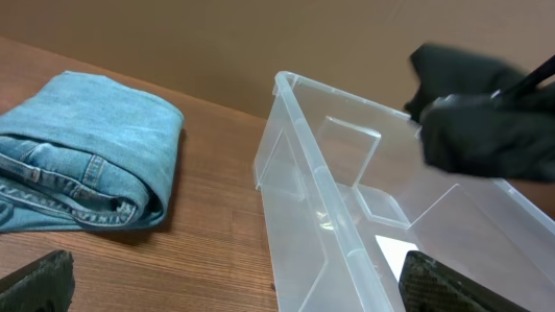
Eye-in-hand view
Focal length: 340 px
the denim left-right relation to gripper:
left
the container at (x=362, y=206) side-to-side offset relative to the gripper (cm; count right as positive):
18
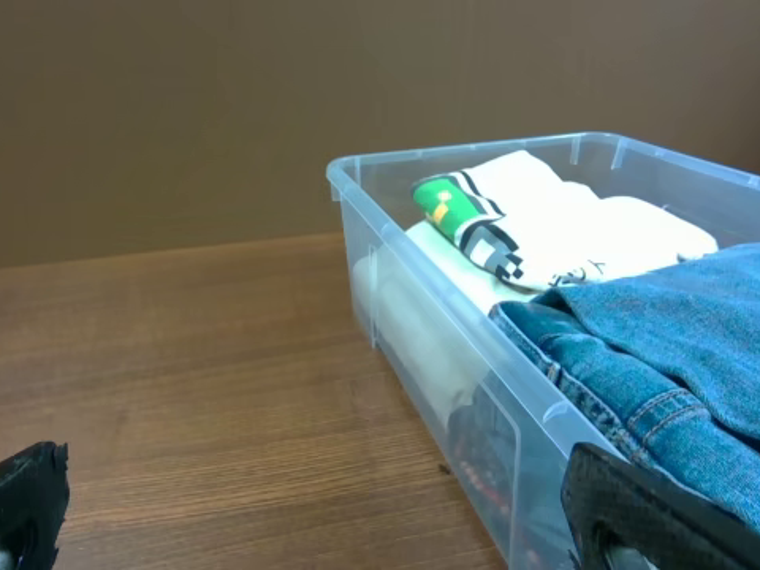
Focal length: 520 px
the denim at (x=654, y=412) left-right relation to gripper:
right
